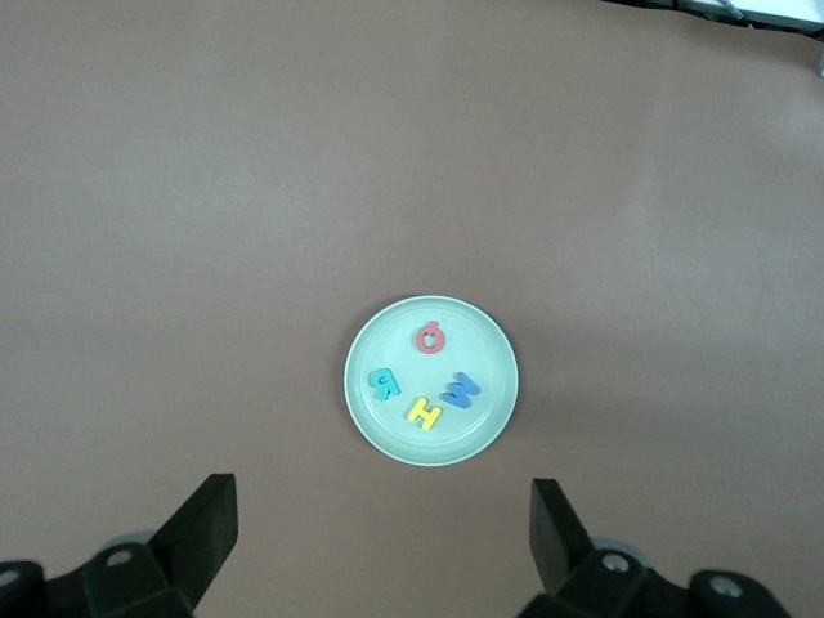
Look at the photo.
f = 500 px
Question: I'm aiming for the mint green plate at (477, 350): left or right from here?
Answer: My answer: right.

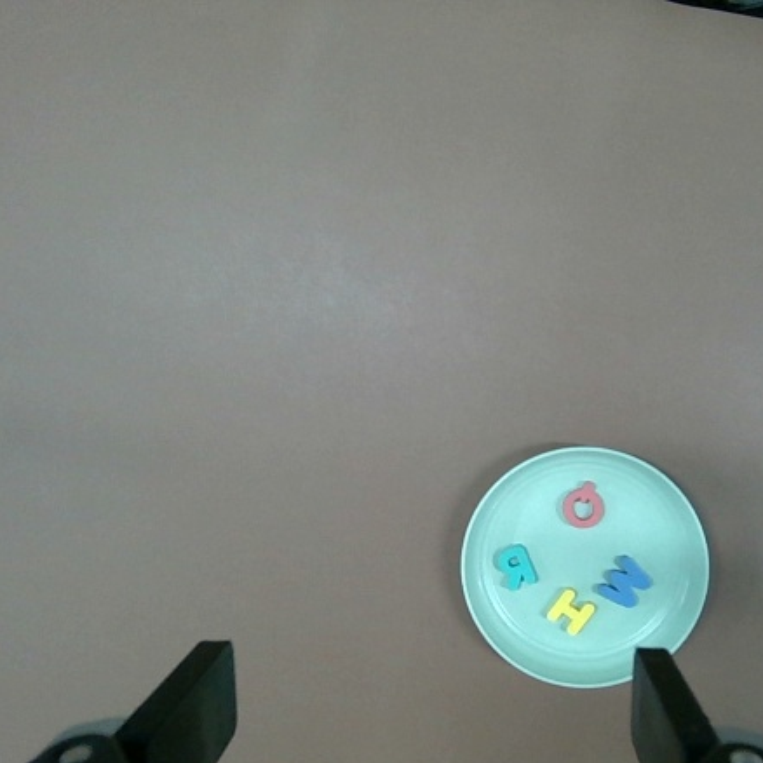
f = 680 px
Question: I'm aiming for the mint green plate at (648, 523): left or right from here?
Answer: My answer: right.

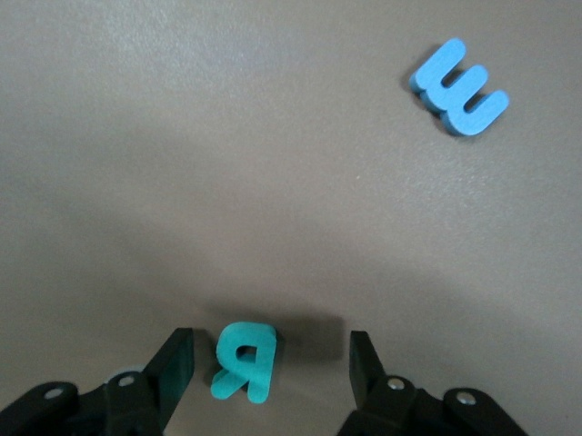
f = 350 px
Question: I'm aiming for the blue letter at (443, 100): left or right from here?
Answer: My answer: right.

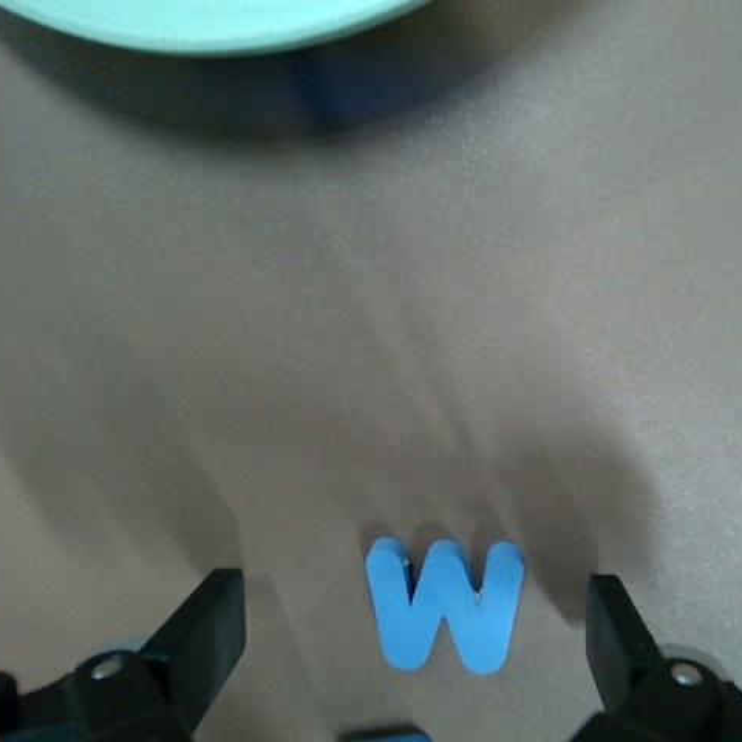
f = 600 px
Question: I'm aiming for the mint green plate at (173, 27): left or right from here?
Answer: My answer: left.

